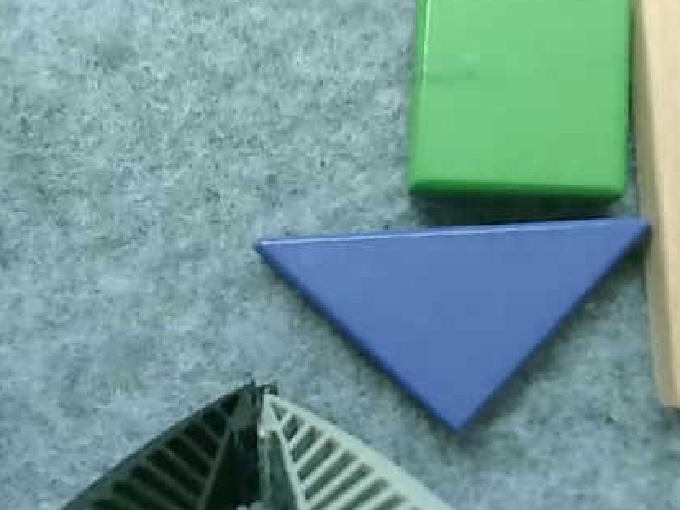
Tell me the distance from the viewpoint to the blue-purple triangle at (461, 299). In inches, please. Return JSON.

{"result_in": 4.6}

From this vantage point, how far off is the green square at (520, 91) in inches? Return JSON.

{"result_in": 4.8}

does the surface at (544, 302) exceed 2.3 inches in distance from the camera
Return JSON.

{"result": true}

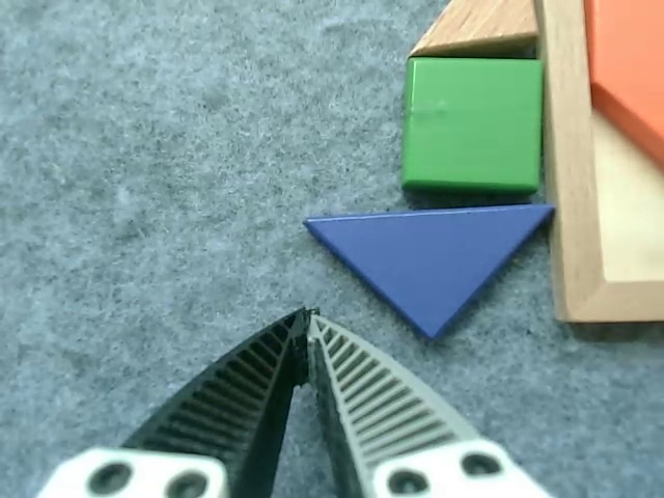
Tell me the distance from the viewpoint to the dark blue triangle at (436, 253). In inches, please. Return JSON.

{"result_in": 4.6}

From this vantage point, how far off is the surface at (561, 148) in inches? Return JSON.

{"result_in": 4.6}

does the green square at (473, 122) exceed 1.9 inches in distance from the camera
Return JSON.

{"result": true}

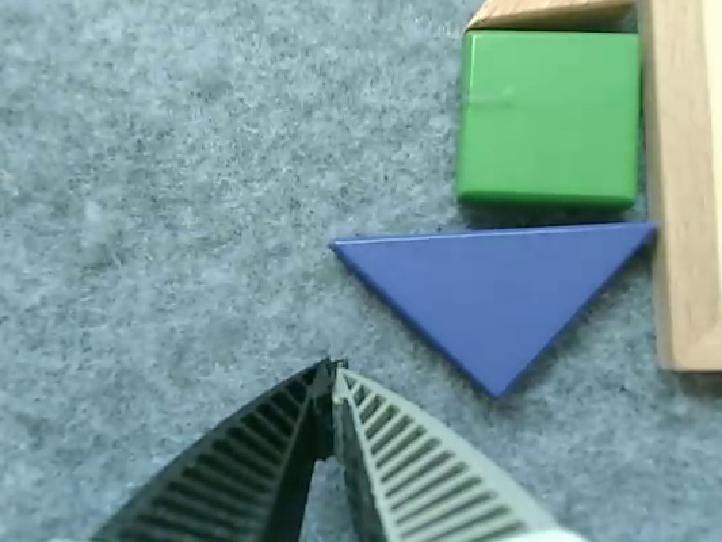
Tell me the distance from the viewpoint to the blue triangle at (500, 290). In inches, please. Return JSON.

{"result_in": 4.6}

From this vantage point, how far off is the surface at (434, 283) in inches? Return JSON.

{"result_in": 4.6}

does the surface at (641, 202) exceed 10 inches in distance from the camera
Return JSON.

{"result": false}

